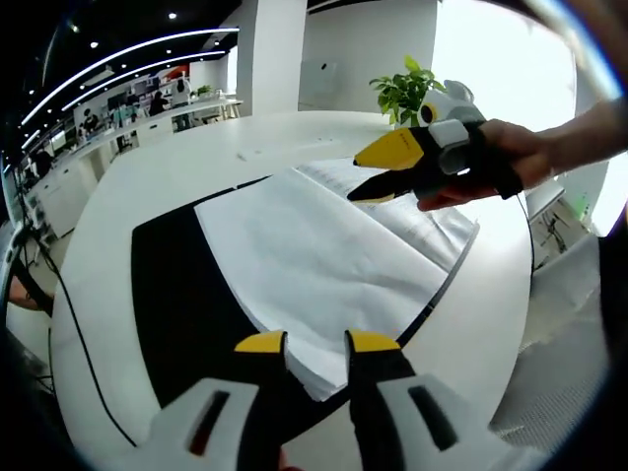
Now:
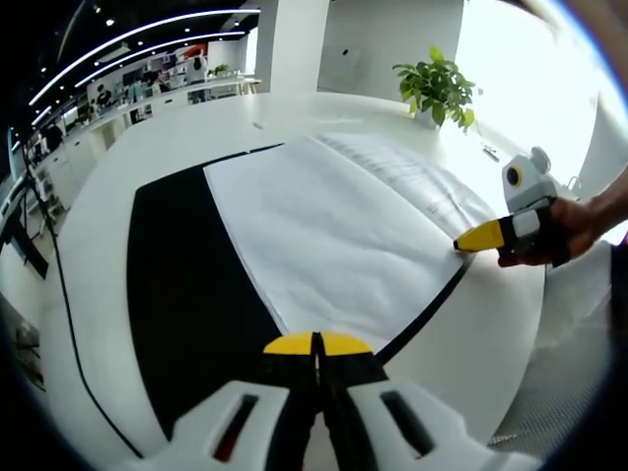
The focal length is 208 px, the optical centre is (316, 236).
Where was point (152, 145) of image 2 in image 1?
[141, 180]
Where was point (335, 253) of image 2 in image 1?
[321, 288]
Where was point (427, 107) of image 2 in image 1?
[406, 119]
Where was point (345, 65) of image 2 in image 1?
[324, 79]
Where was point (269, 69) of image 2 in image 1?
[250, 88]
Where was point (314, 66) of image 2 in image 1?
[295, 83]
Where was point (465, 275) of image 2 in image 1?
[446, 292]
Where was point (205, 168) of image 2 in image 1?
[196, 208]
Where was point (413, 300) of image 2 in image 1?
[392, 326]
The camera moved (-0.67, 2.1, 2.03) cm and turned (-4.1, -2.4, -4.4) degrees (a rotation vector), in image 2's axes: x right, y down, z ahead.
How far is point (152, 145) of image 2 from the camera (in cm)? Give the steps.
Match in image 1: (141, 180)
Lens distortion: too large to triangulate
Estimated depth ≈ 32.8 cm
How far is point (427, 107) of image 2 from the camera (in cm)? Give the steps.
Match in image 1: (406, 119)
Lens distortion: too large to triangulate
Estimated depth ≈ 60.9 cm
